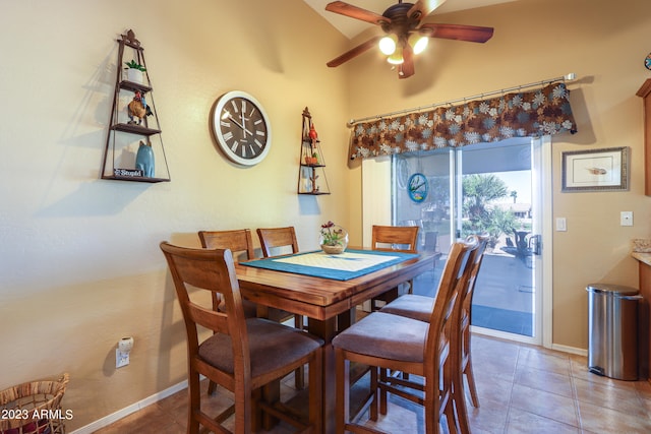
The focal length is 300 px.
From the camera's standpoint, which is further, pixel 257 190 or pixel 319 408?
pixel 257 190

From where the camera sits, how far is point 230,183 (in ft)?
7.98

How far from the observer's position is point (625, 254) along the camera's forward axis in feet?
7.79

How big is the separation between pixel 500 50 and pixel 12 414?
4.23m

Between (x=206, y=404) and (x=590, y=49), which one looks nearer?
(x=206, y=404)

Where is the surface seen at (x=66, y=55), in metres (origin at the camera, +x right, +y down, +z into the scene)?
(-1.38, -0.86, 1.59)

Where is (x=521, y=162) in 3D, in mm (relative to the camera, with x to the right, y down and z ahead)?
(1852, -520, 2820)

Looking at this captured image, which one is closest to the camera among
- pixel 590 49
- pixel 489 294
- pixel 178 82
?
pixel 178 82

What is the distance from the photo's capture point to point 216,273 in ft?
3.47

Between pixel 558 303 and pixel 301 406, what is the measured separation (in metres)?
2.36

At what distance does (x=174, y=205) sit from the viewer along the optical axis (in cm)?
206

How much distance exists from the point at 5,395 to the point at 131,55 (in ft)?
6.19

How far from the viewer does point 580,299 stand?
2.54 metres

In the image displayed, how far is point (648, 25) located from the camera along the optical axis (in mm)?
2283

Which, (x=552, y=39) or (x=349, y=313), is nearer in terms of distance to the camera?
(x=349, y=313)

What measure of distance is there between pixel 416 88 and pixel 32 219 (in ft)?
11.2

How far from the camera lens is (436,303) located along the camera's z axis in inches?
46.4

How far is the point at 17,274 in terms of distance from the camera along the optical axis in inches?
56.6

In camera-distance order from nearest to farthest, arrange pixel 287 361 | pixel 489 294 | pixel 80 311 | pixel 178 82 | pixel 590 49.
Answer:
pixel 287 361
pixel 80 311
pixel 178 82
pixel 590 49
pixel 489 294

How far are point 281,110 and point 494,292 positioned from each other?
2.84 m

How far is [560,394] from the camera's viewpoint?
198 centimetres

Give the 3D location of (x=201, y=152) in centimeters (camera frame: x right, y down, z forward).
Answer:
(-92, -48, 223)

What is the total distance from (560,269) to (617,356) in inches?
27.9
